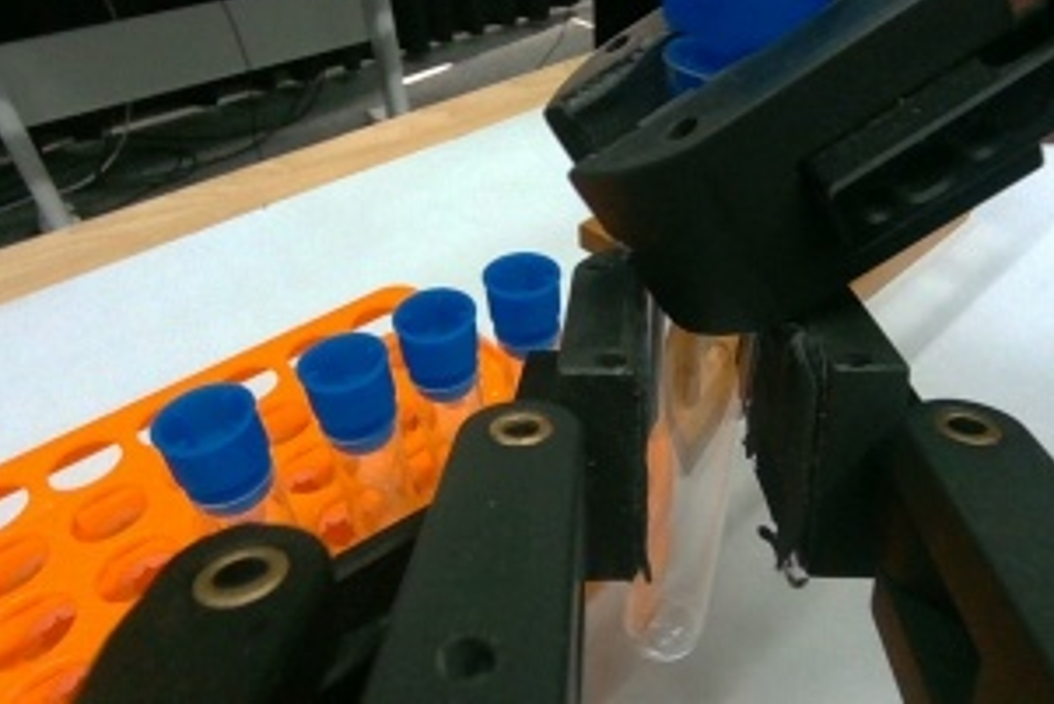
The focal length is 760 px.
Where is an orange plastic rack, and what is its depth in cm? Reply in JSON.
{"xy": [40, 544], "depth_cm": 18.8}
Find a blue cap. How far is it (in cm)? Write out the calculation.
Pixel: (439, 309)
Edges: (432, 288), (440, 397)
Apparent span = √((440 − 432)² + (397 − 288)²) = 109 px
Physical span ≈ 2.2 cm
Depth = focal length × physical span ÷ apparent span = 760 × 2.2 ÷ 109 = 15.3 cm
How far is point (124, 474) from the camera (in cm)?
20.3
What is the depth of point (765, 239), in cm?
7.3
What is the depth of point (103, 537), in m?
0.191
